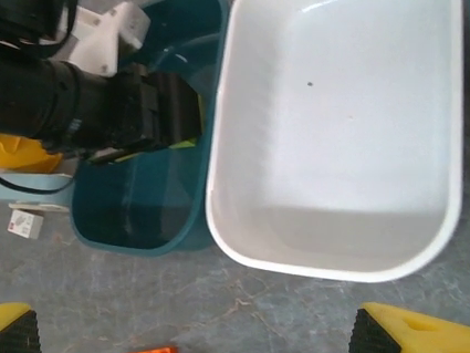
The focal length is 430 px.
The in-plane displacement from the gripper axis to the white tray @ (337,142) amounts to 11.2 cm to the right and 6.1 cm down.
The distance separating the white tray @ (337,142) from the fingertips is 27.0 cm.
